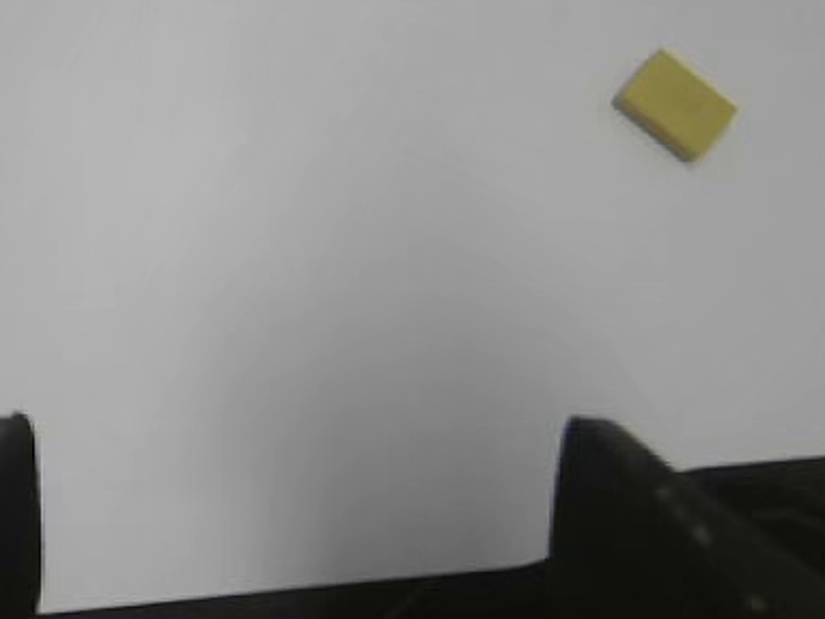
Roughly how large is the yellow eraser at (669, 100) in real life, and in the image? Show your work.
Real size ≈ 3.1 cm
Edge pixels: (636, 74), (715, 138)
Size in the image = √((715 - 636)² + (138 - 74)²) = 102 px
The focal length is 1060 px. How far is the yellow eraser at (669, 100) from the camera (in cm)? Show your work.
Depth = focal length · real size / size in the image = 1060 · 3.1 / 102 = 32.2 cm
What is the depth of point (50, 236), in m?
0.343
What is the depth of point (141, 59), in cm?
35.6
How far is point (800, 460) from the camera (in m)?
0.325
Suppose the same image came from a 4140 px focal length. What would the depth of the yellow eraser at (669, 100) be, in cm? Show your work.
Depth = focal length · real size / size in the image = 4140 · 3.1 / 102 = 125.8 cm
